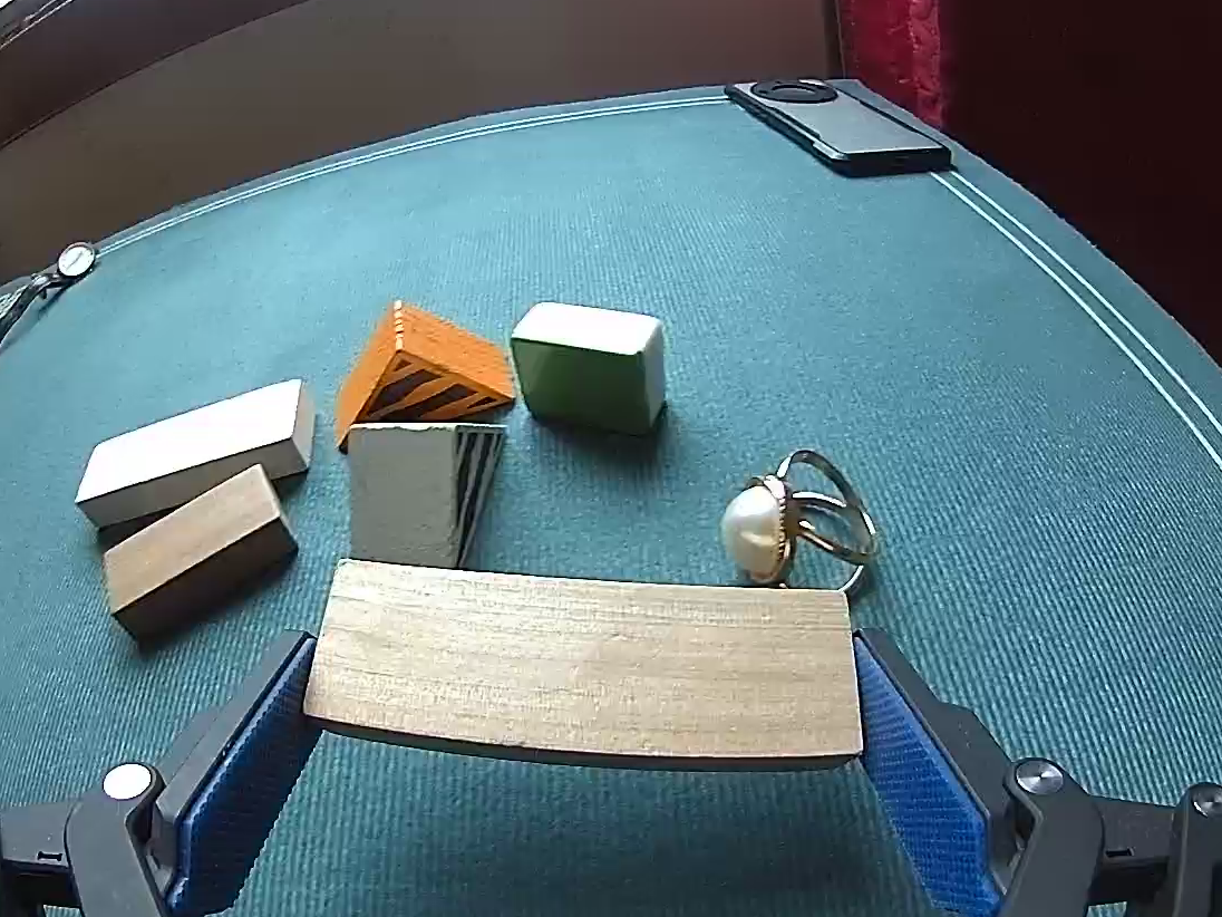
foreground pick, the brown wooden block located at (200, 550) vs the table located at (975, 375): the brown wooden block
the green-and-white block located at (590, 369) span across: 44 mm
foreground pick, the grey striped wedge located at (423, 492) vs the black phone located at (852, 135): the grey striped wedge
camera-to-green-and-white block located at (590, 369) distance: 188 mm
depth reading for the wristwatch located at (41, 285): 374 mm
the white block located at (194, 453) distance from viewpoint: 196 mm
